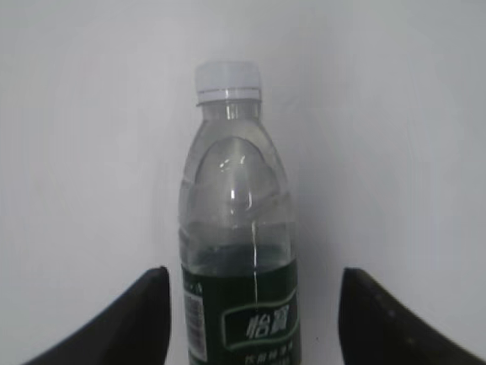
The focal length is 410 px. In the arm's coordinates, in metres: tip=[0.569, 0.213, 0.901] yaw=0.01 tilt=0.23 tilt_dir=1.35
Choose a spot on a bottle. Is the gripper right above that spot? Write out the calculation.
Bottle: pixel (237, 212)
Going straight down, the gripper lands at: (243, 244)
Gap right in the picture ≈ -0.003 m
Gap up in the picture ≈ 0.014 m
Picture right, in the arm's axes = (cos(yaw), sin(yaw)) = (cos(0.01), sin(0.01)) = (1.000, 0.010)
Picture up, in the arm's axes = (-sin(yaw), cos(yaw)) = (-0.010, 1.000)
Move = gap right * picture right + gap up * picture up = -0.003 * (1.000, 0.010) + 0.014 * (-0.010, 1.000) = (-0.003, 0.014) m
Target = tip + move = (0.569, 0.213) + (-0.003, 0.014) = (0.566, 0.227) m
Length of the move = sqrt((-0.003)^2 + 0.014^2) = 0.014 m
Lined up (within 0.02 m)? 0.014 < 0.02, so yes
